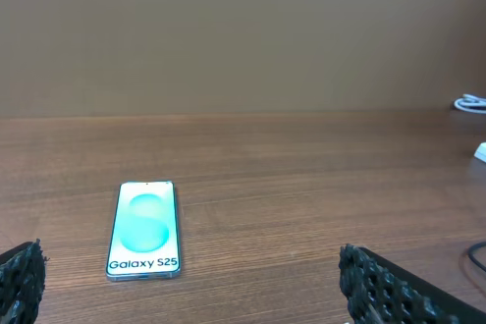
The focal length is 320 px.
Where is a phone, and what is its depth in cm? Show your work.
Position in the image: (144, 254)
Endpoints: (112, 231), (178, 231)
Size in the image = 178 - 112 = 66 px
Real size ≈ 6.9 cm
Distance from the camera = focal length * real size / size in the image = 320 * 6.9 / 66 = 33.5 cm
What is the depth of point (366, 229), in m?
0.372
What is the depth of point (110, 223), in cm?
35.4
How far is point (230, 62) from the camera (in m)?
0.606
